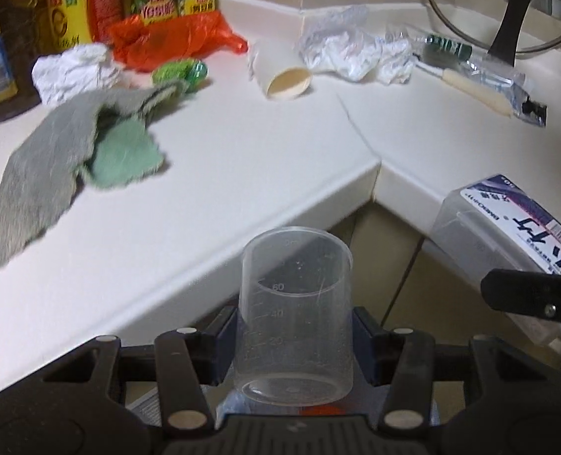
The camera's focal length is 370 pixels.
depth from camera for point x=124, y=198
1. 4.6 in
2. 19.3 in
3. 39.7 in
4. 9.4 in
4.
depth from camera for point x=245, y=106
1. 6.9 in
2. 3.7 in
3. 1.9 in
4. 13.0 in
4.
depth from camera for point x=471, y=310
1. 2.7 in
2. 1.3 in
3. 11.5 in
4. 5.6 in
3.
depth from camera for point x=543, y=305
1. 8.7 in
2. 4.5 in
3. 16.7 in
2.
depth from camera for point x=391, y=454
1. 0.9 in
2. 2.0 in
2.
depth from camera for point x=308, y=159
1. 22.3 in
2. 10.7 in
2.
